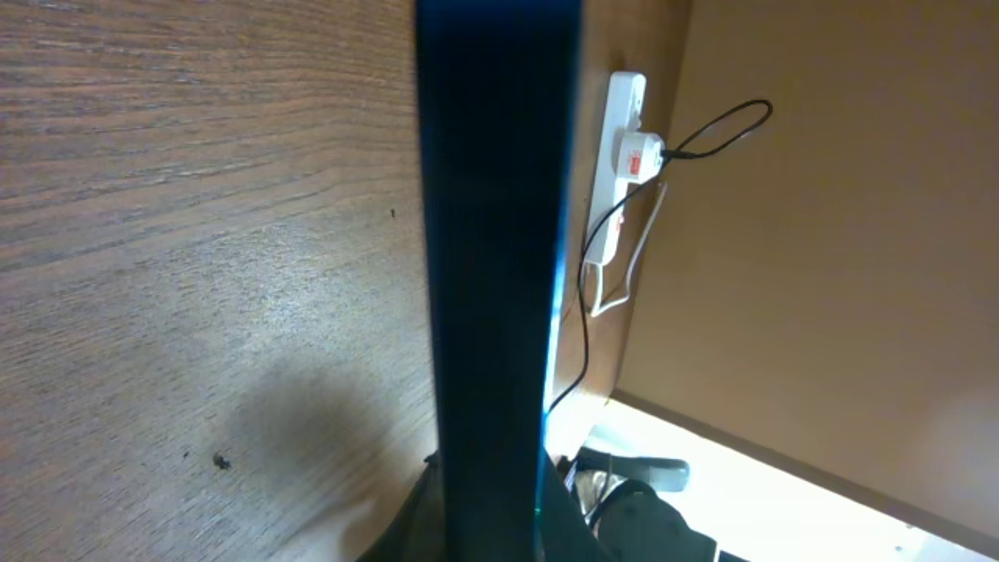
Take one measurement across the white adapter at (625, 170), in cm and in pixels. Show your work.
Physical span ≈ 6.2 cm
Edge pixels: (596, 166), (655, 175)
Apparent span = √((655 - 596)² + (175 - 166)²) = 60 px
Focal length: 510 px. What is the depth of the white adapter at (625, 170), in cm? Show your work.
Distance from the camera = focal length · physical span / apparent span = 510 · 6.2 / 60 = 52.7 cm
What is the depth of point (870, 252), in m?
0.786
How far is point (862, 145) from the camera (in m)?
0.755
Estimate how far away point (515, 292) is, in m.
0.048
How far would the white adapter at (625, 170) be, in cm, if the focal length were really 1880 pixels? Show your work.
Distance from the camera = focal length · physical span / apparent span = 1880 · 6.2 / 60 = 194.3 cm
